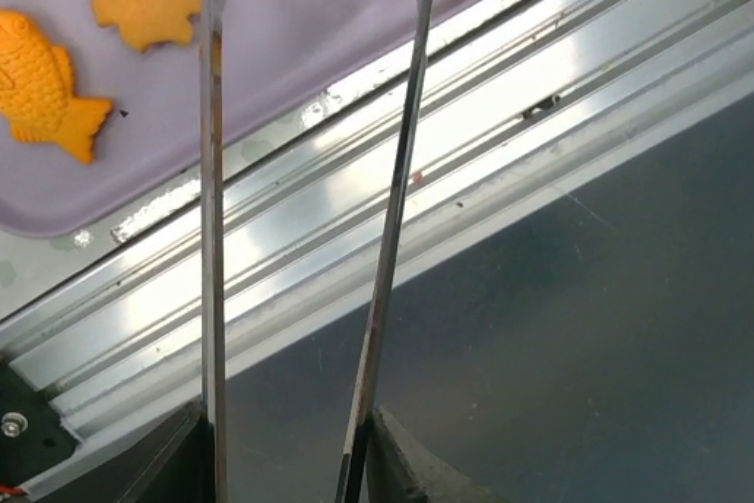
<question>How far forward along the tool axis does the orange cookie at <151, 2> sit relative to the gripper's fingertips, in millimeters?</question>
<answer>151 mm.</answer>
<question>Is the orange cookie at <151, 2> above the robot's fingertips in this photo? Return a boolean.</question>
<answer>True.</answer>
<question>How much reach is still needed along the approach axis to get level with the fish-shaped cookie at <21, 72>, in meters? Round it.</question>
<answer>0.13 m.</answer>
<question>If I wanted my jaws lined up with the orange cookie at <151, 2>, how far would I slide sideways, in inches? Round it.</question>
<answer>Left 2 in.</answer>
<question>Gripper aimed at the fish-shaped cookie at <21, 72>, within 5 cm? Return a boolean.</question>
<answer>False</answer>
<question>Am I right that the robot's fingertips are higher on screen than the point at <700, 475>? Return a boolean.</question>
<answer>True.</answer>
